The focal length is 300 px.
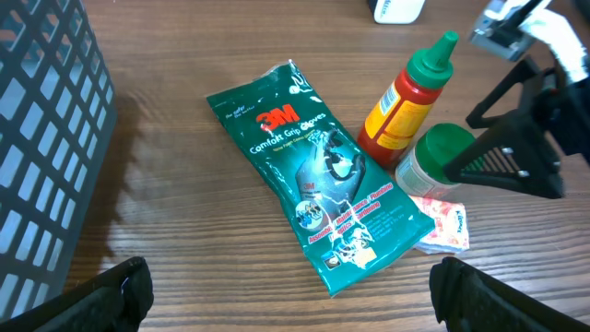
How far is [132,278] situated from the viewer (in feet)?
0.279

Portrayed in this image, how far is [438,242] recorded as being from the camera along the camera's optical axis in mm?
325

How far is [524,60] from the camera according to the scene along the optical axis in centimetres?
26.5

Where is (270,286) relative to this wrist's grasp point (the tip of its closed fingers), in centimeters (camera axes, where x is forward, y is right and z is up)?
(21.2, -2.5, -8.9)

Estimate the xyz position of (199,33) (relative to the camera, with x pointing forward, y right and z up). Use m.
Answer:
(0.477, -0.155, 0.214)

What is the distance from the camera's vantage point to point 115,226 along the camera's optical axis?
31.7cm

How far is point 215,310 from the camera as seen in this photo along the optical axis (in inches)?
11.43

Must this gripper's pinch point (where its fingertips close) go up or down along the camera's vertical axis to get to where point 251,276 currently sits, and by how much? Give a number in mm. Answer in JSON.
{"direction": "down", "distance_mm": 80}

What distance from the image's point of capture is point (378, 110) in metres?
0.332

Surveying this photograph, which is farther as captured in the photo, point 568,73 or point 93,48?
point 93,48

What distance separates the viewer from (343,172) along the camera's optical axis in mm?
350

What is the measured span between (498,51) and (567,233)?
1.002 ft

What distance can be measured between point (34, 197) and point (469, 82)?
0.583 meters

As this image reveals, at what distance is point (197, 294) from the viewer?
295mm

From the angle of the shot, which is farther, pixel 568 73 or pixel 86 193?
pixel 86 193

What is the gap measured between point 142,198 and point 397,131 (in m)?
0.295

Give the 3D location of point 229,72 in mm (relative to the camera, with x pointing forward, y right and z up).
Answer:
(444, -99, 140)

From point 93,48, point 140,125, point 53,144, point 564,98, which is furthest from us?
point 140,125

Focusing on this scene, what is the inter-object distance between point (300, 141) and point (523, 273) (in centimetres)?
30.4

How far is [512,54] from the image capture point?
21.5cm

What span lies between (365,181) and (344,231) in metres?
0.064

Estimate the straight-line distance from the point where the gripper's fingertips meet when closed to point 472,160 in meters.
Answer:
0.204

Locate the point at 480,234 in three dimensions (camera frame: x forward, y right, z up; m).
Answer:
(0.362, 0.226, -0.083)

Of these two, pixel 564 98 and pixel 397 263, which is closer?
pixel 564 98

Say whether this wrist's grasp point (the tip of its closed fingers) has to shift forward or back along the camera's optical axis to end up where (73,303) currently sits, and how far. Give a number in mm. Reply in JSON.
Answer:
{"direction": "back", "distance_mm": 31}

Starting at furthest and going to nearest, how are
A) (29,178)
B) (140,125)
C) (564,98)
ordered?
(140,125) → (29,178) → (564,98)
